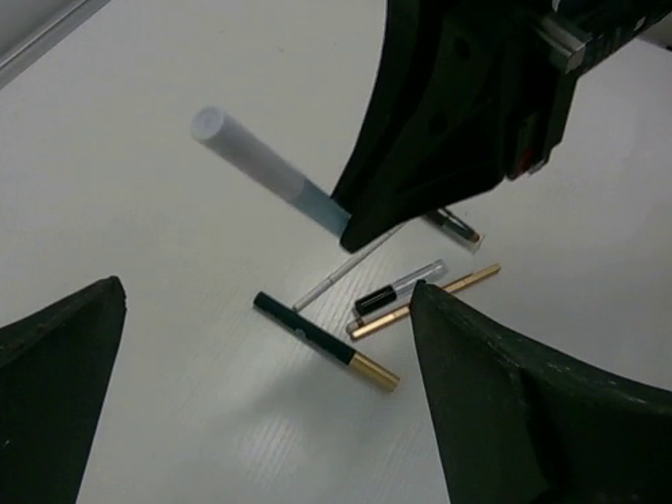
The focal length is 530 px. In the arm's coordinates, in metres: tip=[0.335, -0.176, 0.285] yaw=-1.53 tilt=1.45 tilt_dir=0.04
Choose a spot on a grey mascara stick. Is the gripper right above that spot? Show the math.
Grey mascara stick: pixel (260, 165)
Where the gripper would land: (280, 460)
Offset right in the image ≈ -0.004 m
Offset up in the image ≈ 0.055 m
Image right, in the arm's axes = (cos(yaw), sin(yaw)) = (cos(-1.53), sin(-1.53)) = (0.041, -0.999)
Image up, in the arm's axes = (-sin(yaw), cos(yaw)) = (0.999, 0.041)
Move = offset right × image right + offset up × image up = -0.004 × (0.041, -0.999) + 0.055 × (0.999, 0.041) = (0.055, 0.006) m
Target = tip + move = (0.335, -0.176) + (0.055, 0.006) = (0.390, -0.170) m
Distance to move = √(0.055² + 0.006²) = 0.055 m
Lined up (within 0.02 m)? 0.055 ≥ 0.02, so no
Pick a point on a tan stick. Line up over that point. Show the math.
Tan stick: pixel (385, 320)
Where the gripper would land: (280, 460)
Offset right in the image ≈ 0.087 m
Offset up in the image ≈ 0.107 m
Image right, in the arm's axes = (cos(yaw), sin(yaw)) = (cos(-1.53), sin(-1.53)) = (0.041, -0.999)
Image up, in the arm's axes = (-sin(yaw), cos(yaw)) = (0.999, 0.041)
Move = offset right × image right + offset up × image up = 0.087 × (0.041, -0.999) + 0.107 × (0.999, 0.041) = (0.110, -0.083) m
Target = tip + move = (0.335, -0.176) + (0.110, -0.083) = (0.445, -0.259) m
Distance to move = √(0.110² + (-0.083)²) = 0.138 m
Lined up before the move (within 0.02 m)? 0.138 ≥ 0.02, so no
